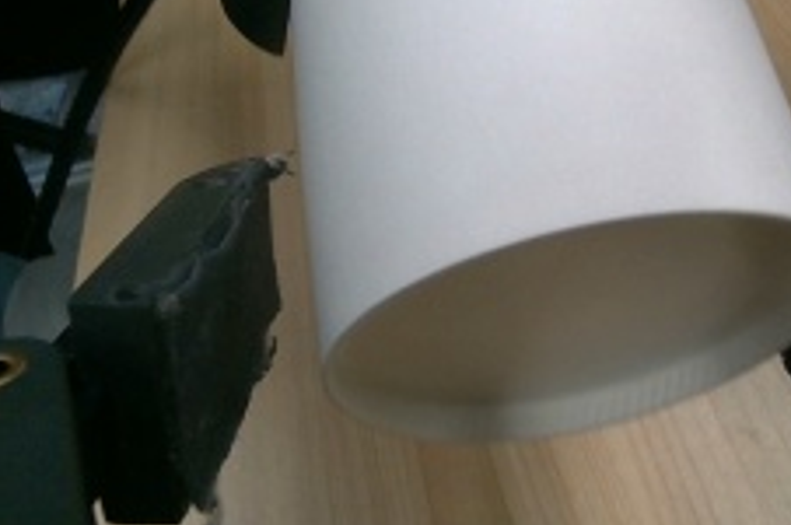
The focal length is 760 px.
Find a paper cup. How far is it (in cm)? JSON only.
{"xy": [575, 138], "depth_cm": 6.5}
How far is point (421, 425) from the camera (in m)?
0.108
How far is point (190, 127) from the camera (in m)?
0.345
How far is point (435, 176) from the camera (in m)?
0.077
